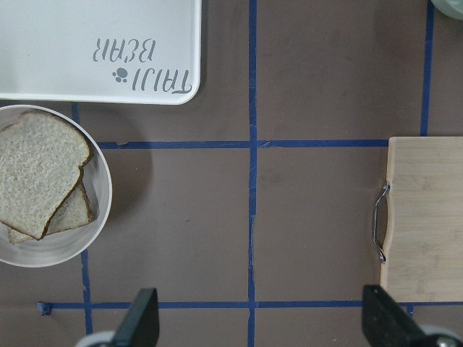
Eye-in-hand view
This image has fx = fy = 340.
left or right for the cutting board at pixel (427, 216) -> right
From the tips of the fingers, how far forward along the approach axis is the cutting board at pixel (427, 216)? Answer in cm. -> 30.5
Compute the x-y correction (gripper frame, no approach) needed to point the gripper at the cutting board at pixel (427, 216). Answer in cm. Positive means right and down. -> [25.8, 3.6]
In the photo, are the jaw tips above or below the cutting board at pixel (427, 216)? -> below
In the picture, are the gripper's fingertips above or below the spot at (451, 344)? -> above
